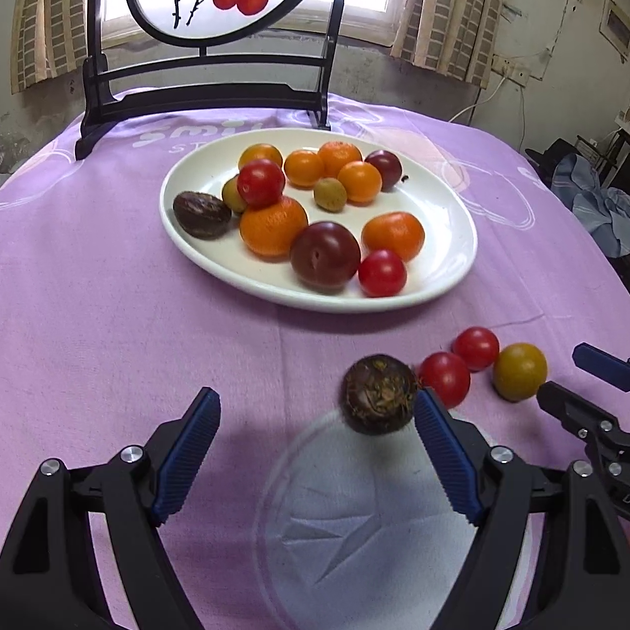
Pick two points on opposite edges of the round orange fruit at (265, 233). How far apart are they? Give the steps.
True span: about 4.1 cm
Opposite edges: (253, 252), (289, 198)
Apparent span = sqrt((289 - 253)^2 + (252 - 198)^2) = 65 px
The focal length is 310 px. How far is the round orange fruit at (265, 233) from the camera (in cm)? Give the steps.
Depth = focal length * true span / apparent span = 310 * 4.1 / 65 = 19.6 cm
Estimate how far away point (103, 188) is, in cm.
24.0
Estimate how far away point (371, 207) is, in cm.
26.4
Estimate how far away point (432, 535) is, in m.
0.119
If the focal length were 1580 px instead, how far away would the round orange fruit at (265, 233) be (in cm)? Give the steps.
Depth = focal length * true span / apparent span = 1580 * 4.1 / 65 = 99.7 cm
